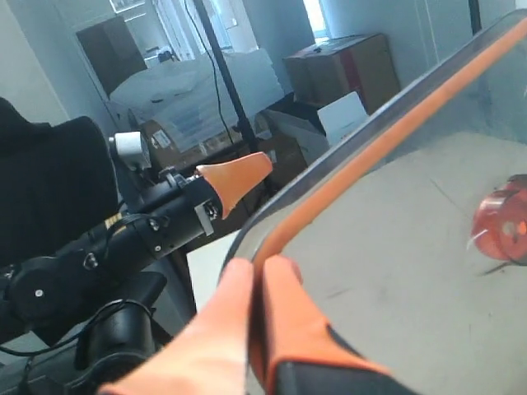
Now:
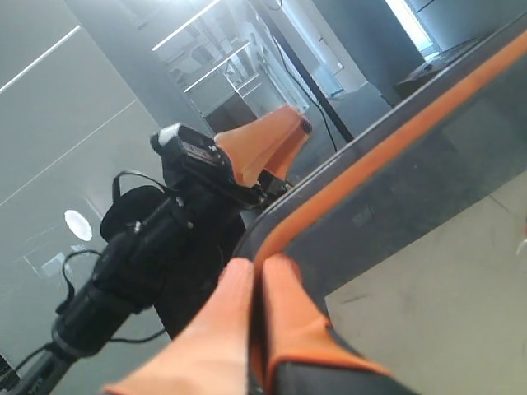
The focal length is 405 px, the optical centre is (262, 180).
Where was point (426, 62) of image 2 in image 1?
[315, 45]
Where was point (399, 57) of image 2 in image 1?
[294, 31]
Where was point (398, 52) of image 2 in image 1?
[294, 26]
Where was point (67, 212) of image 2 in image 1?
out of view
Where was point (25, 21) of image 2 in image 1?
out of view
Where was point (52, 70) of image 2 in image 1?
out of view
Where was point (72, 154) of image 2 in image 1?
out of view
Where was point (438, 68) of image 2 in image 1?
[326, 53]
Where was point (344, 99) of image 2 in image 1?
[235, 57]
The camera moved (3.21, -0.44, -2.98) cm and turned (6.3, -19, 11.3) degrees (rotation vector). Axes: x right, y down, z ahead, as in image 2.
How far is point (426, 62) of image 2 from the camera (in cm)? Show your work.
In image 1: (315, 45)
Lens distortion: small
Corrected for the turn = (315, 45) rotated by (-6.3, 19, -11.3) degrees = (432, 61)
Disparity in x = 432 − 426 = 6 px, too small to triangulate
Depth by eye ≈ 216.5 cm
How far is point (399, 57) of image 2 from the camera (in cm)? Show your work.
In image 1: (294, 31)
Lens distortion: small
Corrected for the turn = (294, 31) rotated by (-6.3, 19, -11.3) degrees = (406, 54)
Disparity in x = 406 − 399 = 7 px, too small to triangulate
Depth by eye ≈ 235.4 cm
